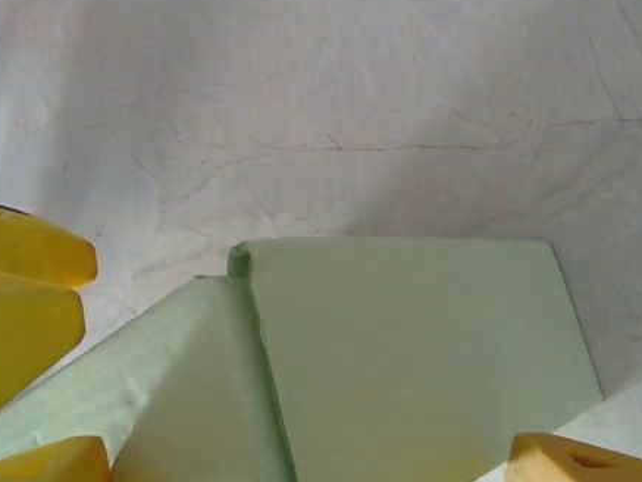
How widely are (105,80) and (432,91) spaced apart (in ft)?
0.682

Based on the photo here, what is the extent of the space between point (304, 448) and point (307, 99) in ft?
0.496

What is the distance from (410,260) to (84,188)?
0.265 metres

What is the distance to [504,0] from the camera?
157 millimetres

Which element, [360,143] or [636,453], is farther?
[360,143]

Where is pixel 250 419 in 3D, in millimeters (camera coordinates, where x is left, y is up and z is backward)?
(9, -23, -75)

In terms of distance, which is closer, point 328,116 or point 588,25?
point 588,25

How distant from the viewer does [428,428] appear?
0.303ft

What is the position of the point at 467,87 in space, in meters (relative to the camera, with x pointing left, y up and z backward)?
(-0.041, 0.043, -0.163)

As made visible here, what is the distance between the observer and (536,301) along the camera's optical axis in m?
0.131

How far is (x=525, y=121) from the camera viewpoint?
0.152 m

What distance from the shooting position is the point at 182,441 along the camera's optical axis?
0.083m

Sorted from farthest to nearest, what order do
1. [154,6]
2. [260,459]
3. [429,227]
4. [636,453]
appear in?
[154,6]
[429,227]
[636,453]
[260,459]

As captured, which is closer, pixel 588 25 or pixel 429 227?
pixel 588 25

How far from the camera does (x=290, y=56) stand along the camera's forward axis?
0.211 metres

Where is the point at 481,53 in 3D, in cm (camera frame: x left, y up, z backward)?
(-4.4, 5.2, -16.1)

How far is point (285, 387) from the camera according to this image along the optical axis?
0.077m

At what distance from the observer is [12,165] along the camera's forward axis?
1.310 feet

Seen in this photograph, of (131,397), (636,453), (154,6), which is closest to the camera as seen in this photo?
(131,397)

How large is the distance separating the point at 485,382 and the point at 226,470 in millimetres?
53

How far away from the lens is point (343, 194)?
7.61 inches

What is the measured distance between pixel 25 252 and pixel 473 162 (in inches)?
6.31

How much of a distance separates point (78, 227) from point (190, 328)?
0.271 meters
